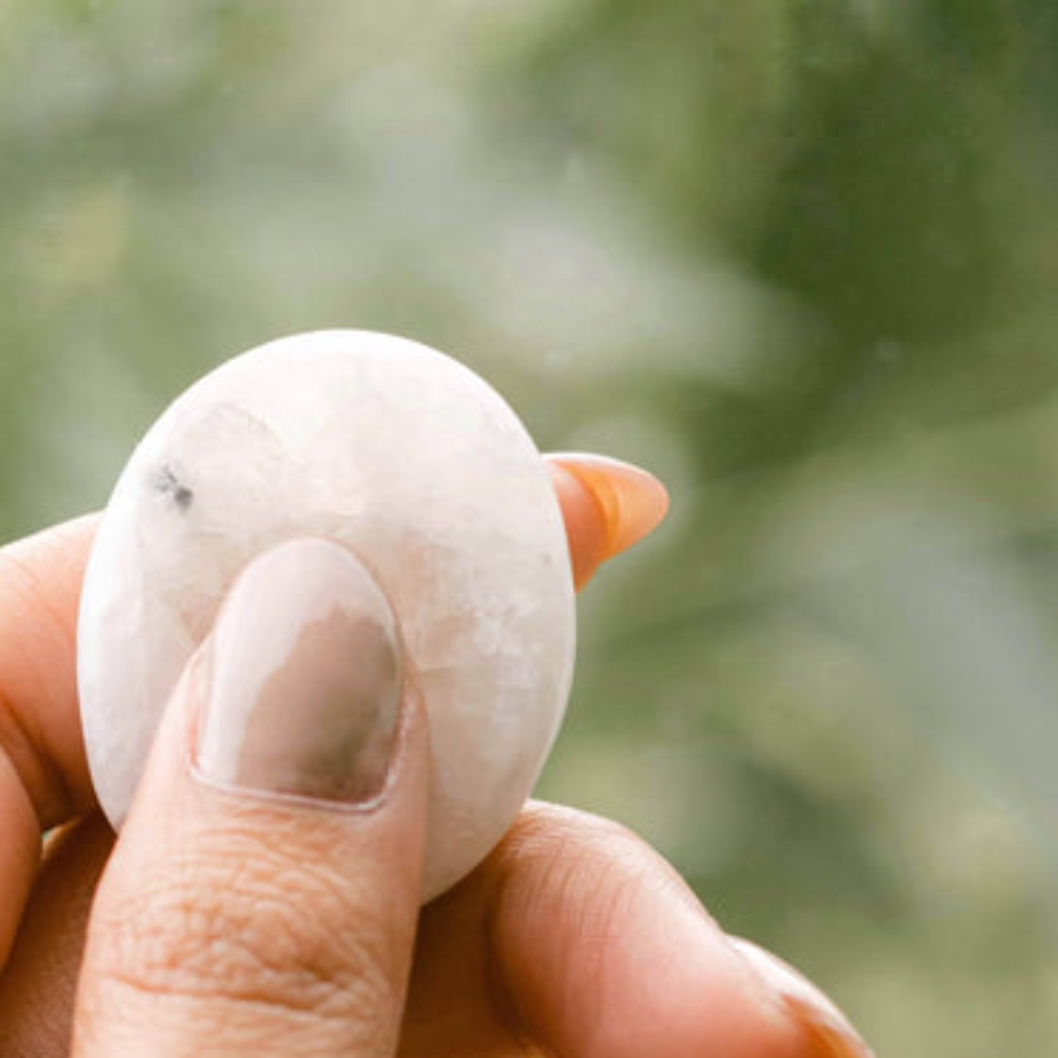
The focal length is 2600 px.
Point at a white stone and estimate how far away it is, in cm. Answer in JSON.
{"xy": [369, 497], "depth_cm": 16.5}
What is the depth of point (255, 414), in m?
0.168
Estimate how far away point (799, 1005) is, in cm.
18.4
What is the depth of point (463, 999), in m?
0.215
